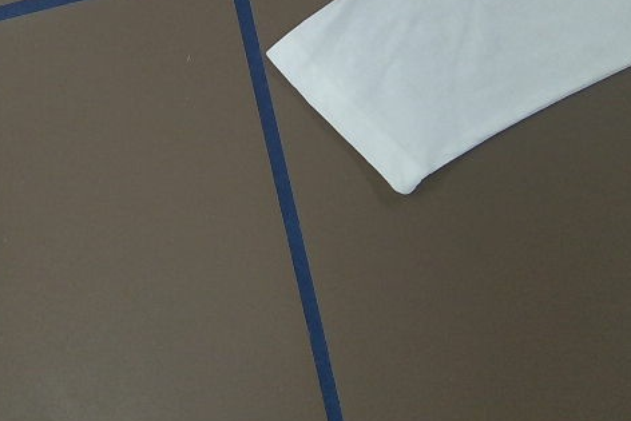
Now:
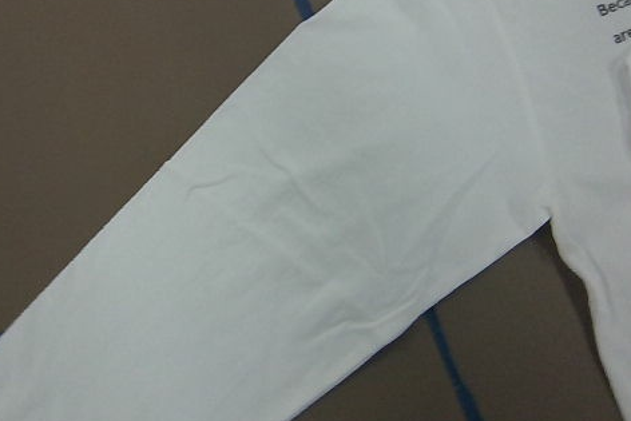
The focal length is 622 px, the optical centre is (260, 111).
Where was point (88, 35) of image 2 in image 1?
out of view
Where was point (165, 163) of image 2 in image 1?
out of view
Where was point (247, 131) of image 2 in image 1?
out of view
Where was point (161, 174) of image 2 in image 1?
out of view
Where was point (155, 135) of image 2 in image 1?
out of view
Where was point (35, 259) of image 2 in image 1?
out of view
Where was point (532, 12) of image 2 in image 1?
out of view
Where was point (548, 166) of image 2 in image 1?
out of view
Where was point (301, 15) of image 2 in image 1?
out of view
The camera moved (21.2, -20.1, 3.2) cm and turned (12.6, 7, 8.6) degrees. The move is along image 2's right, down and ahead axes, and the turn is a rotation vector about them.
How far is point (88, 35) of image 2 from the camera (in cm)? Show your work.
In image 1: out of view, so can't triangulate
Depth by eye ~ 44.3 cm
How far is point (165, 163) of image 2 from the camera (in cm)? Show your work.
In image 1: out of view, so can't triangulate
Depth by eye ~ 42.5 cm
